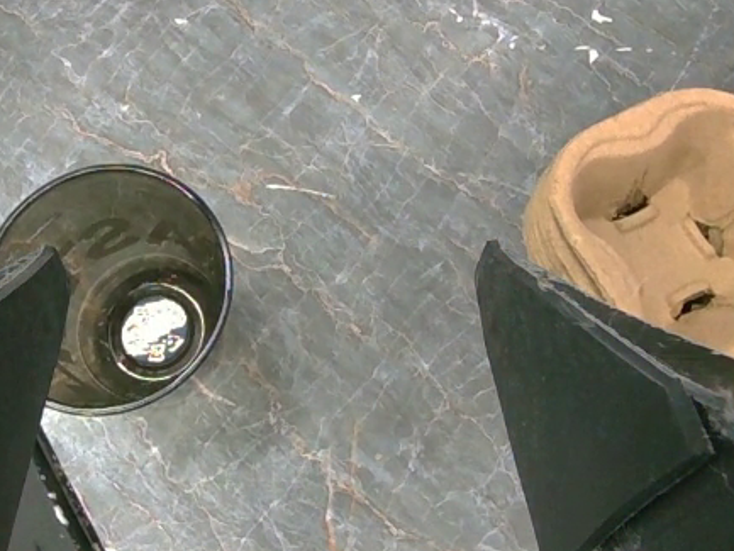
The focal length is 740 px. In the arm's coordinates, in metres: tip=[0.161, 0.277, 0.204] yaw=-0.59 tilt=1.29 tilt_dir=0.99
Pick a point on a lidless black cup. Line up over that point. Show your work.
Lidless black cup: pixel (129, 226)
Spot straight below the gripper: (286, 391)
Gap right in the image ~ -0.064 m
Gap up in the image ~ 0.060 m
Image right, in the arm's axes = (cos(yaw), sin(yaw)) = (cos(-0.59), sin(-0.59)) = (0.831, -0.556)
Image up, in the arm's axes = (-sin(yaw), cos(yaw)) = (0.556, 0.831)
Move = gap right * image right + gap up * image up = -0.064 * (0.831, -0.556) + 0.060 * (0.556, 0.831) = (-0.020, 0.085) m
Goal = tip + move = (0.161, 0.277) + (-0.020, 0.085) = (0.141, 0.362) m
Length of the move = sqrt((-0.020)**2 + 0.085**2) = 0.087 m
Lined up before moving (within 0.02 m)? 0.087 >= 0.02, so no
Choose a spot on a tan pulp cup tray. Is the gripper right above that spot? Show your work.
Tan pulp cup tray: pixel (728, 209)
Spot straight below the gripper: (286, 391)
Gap right in the image ~ 0.182 m
Gap up in the image ~ 0.064 m
Image right, in the arm's axes = (cos(yaw), sin(yaw)) = (cos(-0.59), sin(-0.59)) = (0.831, -0.556)
Image up, in the arm's axes = (-sin(yaw), cos(yaw)) = (0.556, 0.831)
Move = gap right * image right + gap up * image up = 0.182 * (0.831, -0.556) + 0.064 * (0.556, 0.831) = (0.187, -0.048) m
Goal = tip + move = (0.161, 0.277) + (0.187, -0.048) = (0.348, 0.229) m
Length of the move = sqrt(0.187**2 + (-0.048)**2) = 0.193 m
Lined up (within 0.02 m)? 0.193 >= 0.02, so no
